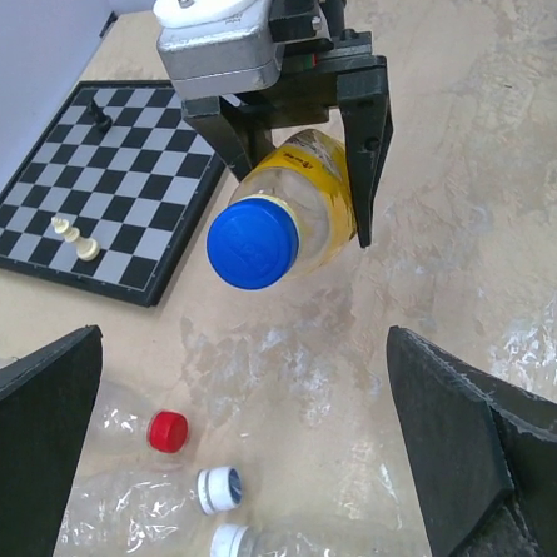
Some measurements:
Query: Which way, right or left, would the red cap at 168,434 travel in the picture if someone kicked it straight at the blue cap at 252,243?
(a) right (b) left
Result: (a)
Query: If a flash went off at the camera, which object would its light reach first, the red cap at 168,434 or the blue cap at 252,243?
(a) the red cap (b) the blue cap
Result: (b)
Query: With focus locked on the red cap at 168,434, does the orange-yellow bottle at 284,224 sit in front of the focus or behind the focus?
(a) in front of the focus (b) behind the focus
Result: (a)
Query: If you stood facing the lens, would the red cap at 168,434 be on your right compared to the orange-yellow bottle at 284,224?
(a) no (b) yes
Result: (b)
